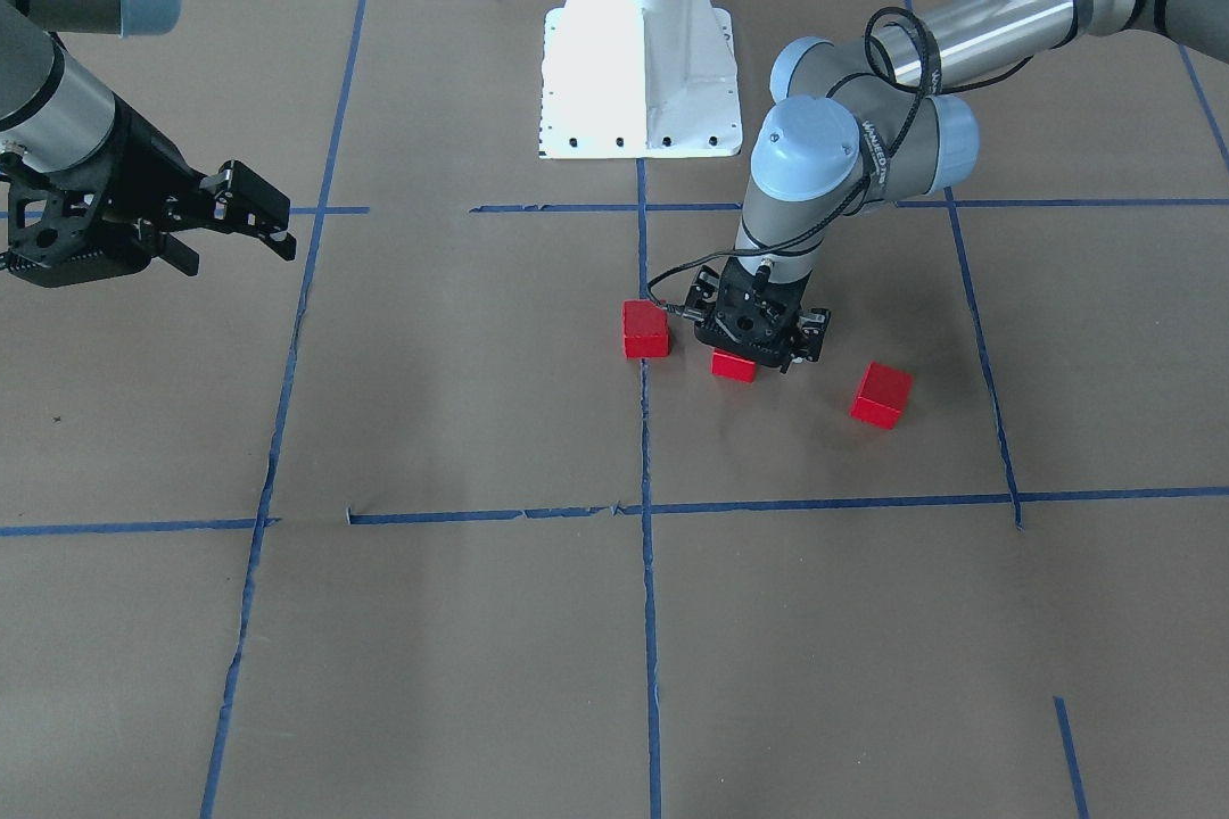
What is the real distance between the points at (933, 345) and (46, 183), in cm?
81.7
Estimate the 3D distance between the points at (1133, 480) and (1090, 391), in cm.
11.2
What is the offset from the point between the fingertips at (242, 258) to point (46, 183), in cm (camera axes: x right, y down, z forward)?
-2.0, -1.1, -18.0
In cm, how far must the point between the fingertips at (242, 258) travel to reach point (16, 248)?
18.7
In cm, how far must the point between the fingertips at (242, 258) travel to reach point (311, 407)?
22.9
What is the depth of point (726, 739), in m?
0.747
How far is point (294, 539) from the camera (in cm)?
80.7
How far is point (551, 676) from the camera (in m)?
0.763
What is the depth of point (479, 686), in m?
0.754
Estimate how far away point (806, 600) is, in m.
0.807
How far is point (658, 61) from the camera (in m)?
0.981
